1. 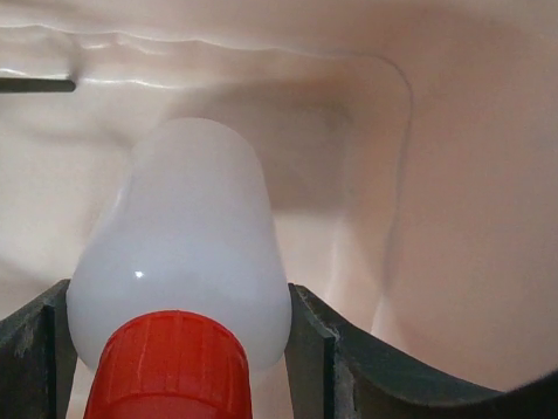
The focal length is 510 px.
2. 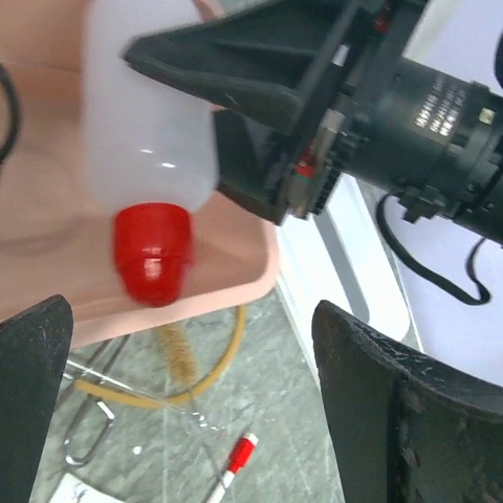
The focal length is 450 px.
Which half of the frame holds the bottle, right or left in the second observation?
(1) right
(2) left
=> (2)
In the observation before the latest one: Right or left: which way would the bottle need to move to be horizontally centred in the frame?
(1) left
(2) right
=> (2)
